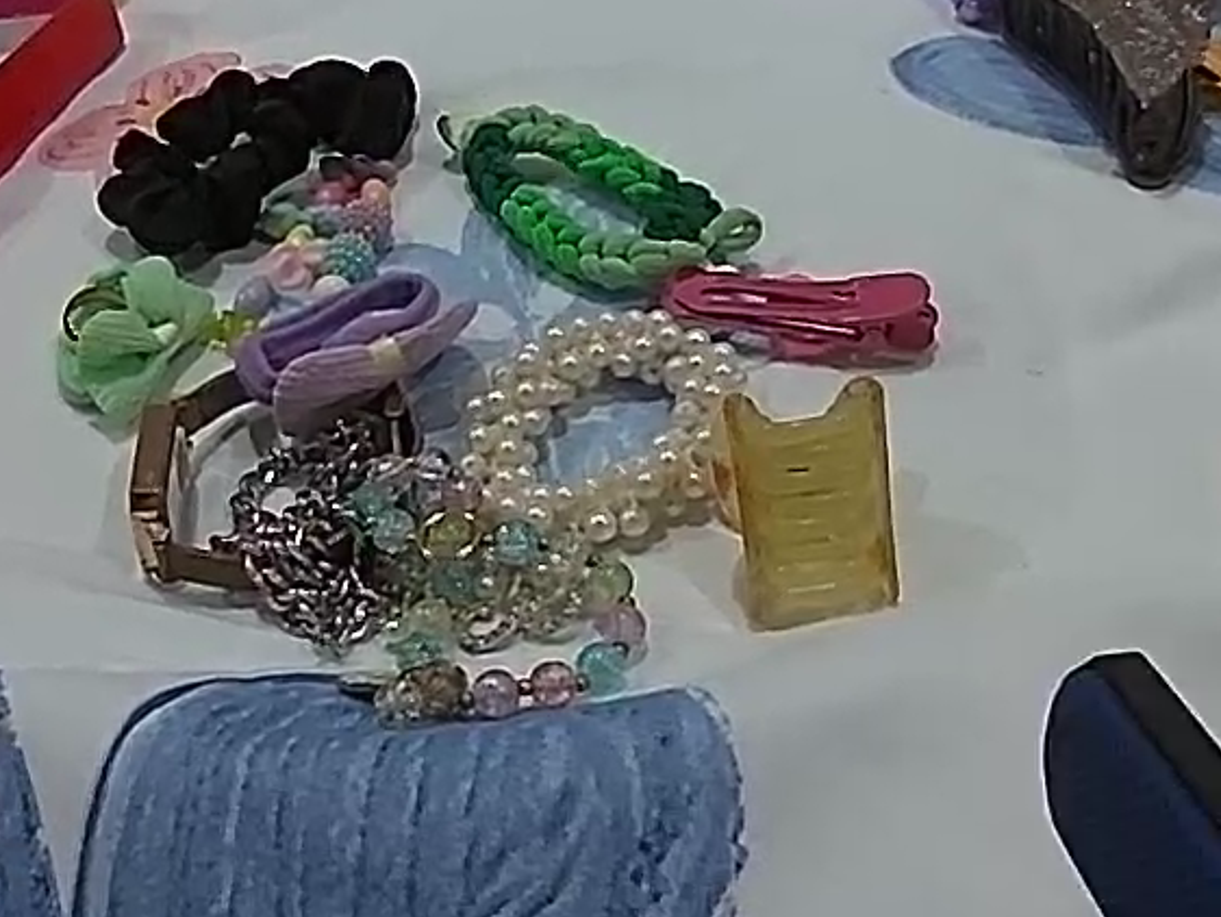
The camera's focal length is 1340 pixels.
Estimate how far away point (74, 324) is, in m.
0.316
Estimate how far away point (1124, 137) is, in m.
0.306
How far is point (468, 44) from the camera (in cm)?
38.7
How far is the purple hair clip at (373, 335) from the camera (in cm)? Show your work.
True size ≈ 4.7 cm
Edge pixels: (253, 396), (445, 300)
Size in pixels = sqrt((445 - 253)^2 + (396 - 300)^2) = 215 px
Depth = focal length * true size / size in pixels = 1340 * 4.7 / 215 = 29.3 cm
